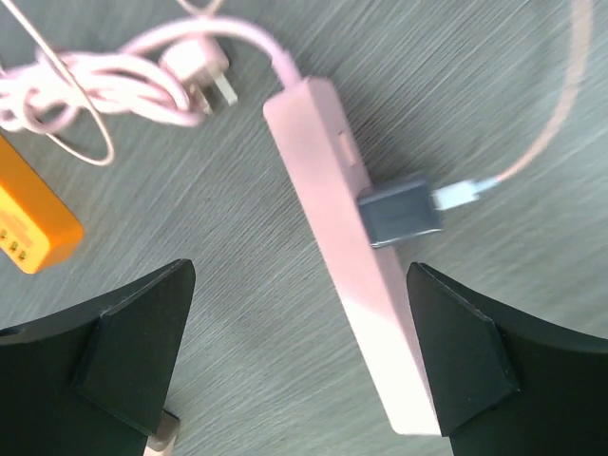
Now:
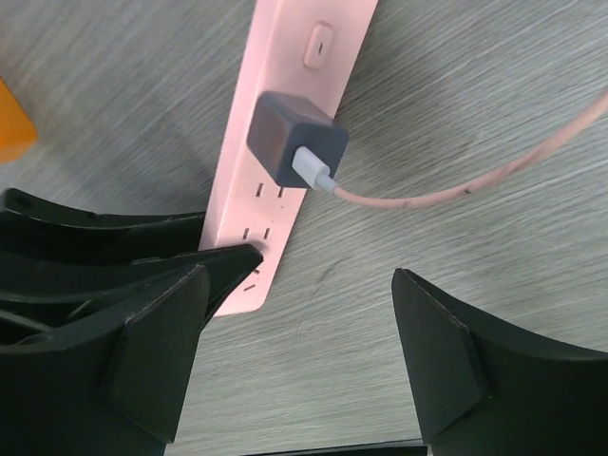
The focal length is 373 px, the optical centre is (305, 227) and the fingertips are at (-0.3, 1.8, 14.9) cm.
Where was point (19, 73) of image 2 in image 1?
[64, 180]
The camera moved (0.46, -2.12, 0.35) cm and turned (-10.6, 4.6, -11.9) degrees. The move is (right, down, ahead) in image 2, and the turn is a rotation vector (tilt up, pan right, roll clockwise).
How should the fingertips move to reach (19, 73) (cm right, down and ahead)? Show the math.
In image 1: (64, 180)
Lens distortion: small
With the camera's turn undone = (64, 180) rotated by (10.6, -4.6, 11.9) degrees = (28, 44)
Parallax in y = 44 - 73 = -29 px
Pixels from centre = 44 - 227 = -183 px
Depth = (focal length * move down - pixels from centre * move ahead) / parallax = (373 * (-2.12) - (-183) * 0.35) / (-29) = (-790.76 - (-64.05)) / (-29) = -726.71 / (-29) = 25.1 cm
Right of the camera ~ -19.5 cm
Down from the camera ~ -10.5 cm
From the fingertips = (right, down, depth) - fingertips = (-19.5, -10.5, 25.1) - (-0.3, 1.8, 14.9) = (-19.2, -12.3, 10.2) cm
Between the fingers? no
